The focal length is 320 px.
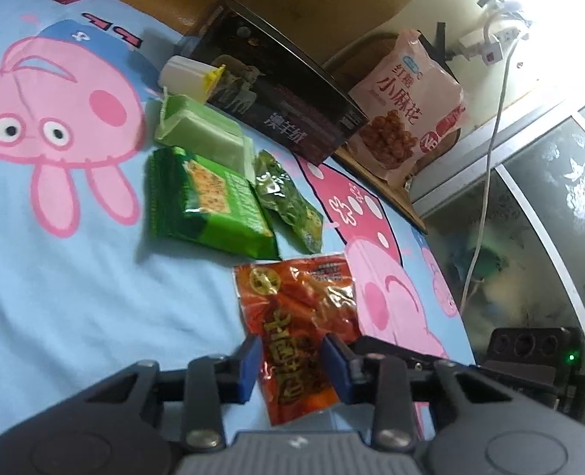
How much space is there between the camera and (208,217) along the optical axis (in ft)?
0.51

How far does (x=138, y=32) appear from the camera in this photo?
260 mm

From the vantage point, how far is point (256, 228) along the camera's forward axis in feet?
0.59

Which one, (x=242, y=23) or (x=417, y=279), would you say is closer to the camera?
(x=242, y=23)

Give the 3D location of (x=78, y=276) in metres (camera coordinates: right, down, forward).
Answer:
(-0.086, 0.014, 0.109)

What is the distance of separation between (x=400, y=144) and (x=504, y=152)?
365 mm

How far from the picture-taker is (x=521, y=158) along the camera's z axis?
618 mm

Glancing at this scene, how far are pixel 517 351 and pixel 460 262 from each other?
0.53 meters

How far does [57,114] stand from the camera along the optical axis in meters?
0.14

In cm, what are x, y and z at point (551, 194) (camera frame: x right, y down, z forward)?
(57.9, -11.3, 55.0)

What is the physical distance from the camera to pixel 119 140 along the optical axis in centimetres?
16.5

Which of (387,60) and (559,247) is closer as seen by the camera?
(387,60)

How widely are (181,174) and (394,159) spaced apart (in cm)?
45.4

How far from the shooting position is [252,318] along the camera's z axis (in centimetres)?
15.7

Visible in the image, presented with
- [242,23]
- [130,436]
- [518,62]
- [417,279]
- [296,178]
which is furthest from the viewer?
[518,62]

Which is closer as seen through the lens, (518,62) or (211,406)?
(211,406)

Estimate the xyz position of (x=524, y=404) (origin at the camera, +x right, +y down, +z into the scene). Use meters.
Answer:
(0.059, 0.040, 0.057)

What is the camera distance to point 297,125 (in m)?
0.32

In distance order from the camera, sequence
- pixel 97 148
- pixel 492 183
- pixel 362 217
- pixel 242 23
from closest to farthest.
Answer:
pixel 97 148 < pixel 242 23 < pixel 362 217 < pixel 492 183

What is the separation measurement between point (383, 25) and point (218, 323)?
519 mm

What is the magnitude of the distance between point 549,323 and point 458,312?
24.2 centimetres

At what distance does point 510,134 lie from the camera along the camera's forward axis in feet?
2.07

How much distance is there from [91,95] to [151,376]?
0.18 meters
